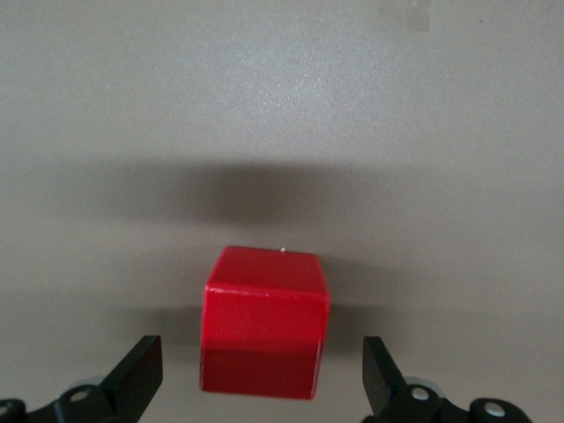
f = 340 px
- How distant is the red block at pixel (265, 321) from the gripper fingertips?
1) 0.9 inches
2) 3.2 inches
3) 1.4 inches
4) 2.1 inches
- 3) 1.4 inches
